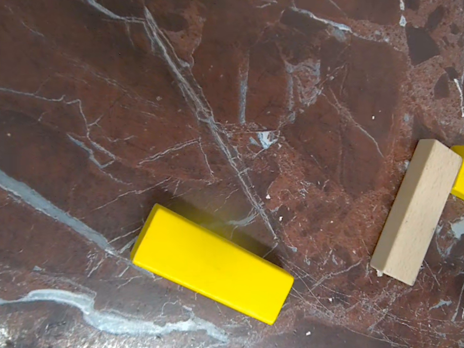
- How long is the wood block at (434, 166)? In centimetres, please. Round it. Spell it out.
- nine centimetres
- Give me the longest visible dimension of the yellow bar at (180, 251). In centimetres, please. Round it. Spell it out.
- nine centimetres
- How far should the jaws open to grab the wood block at (434, 166)? In centimetres, please. Round it. Spell it out.
- three centimetres
